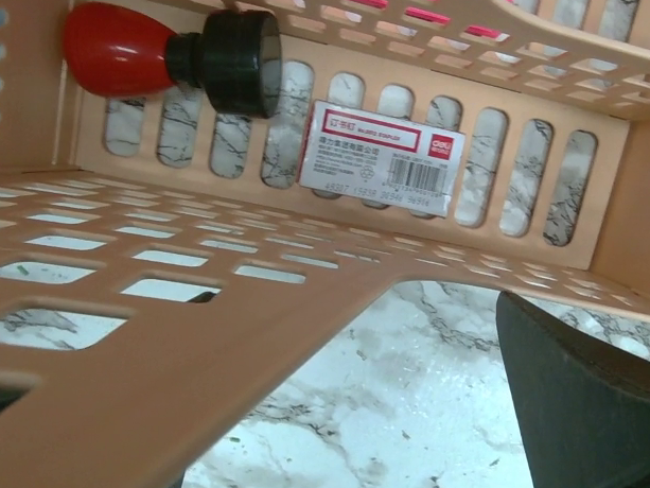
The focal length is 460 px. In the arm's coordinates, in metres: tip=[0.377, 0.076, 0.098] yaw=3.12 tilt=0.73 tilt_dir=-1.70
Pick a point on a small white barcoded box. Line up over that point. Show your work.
Small white barcoded box: at (378, 158)
Spot straight below the gripper: (348, 258)
Error right in the picture: about 0.014 m
Error up in the picture: about 0.048 m
Picture right, in the arm's axes = (cos(yaw), sin(yaw)) = (cos(3.12), sin(3.12)) = (-1.000, 0.022)
Picture up, in the arm's axes = (-sin(yaw), cos(yaw)) = (-0.022, -1.000)
Move = error right * picture right + error up * picture up = 0.014 * (-1.000, 0.022) + 0.048 * (-0.022, -1.000) = (-0.015, -0.048) m
Target = tip + move = (0.377, 0.076) + (-0.015, -0.048) = (0.362, 0.028) m
Distance to move = sqrt((-0.015)^2 + (-0.048)^2) = 0.050 m
Lined up before the move (within 0.02 m)? 0.050 >= 0.02, so no
